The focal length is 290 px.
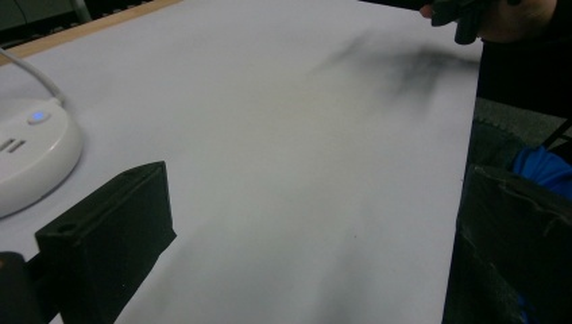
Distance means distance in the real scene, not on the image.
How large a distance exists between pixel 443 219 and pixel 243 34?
36.6 cm

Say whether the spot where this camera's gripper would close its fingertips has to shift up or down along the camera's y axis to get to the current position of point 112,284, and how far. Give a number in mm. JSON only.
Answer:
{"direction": "down", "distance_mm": 20}

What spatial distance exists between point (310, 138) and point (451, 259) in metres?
0.15

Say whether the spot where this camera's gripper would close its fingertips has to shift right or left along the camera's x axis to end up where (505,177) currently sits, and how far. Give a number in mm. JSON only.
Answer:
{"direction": "right", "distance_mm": 47}

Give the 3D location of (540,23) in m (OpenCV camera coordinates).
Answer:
(0.289, -0.158, 0.331)

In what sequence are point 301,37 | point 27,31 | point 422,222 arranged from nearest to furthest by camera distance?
point 422,222 < point 301,37 < point 27,31

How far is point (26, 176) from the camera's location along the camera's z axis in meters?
0.20

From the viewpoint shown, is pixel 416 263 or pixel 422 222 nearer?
pixel 416 263

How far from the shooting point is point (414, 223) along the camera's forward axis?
0.21 meters

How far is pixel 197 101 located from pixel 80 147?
11.5 cm

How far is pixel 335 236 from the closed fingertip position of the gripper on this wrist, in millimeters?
100

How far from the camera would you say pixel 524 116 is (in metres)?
1.28

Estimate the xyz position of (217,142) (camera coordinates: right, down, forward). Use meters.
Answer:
(-0.061, -0.018, 0.264)

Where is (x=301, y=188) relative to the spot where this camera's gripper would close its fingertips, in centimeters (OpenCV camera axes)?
(0.2, 1.3, 11.5)

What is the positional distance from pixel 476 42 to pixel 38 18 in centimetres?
184.1

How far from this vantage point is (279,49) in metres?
0.40

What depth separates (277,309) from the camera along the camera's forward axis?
6.50 inches

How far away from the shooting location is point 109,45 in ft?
1.30

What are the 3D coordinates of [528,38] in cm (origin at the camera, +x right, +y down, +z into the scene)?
(28.9, -14.8, 34.8)

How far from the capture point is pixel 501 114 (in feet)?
4.24

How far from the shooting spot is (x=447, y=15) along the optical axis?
0.26m

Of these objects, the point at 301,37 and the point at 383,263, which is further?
the point at 301,37

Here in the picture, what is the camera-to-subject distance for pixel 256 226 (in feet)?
0.67

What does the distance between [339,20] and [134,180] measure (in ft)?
1.61

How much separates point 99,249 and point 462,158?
0.28 meters

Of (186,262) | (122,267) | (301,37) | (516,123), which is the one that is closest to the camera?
(122,267)
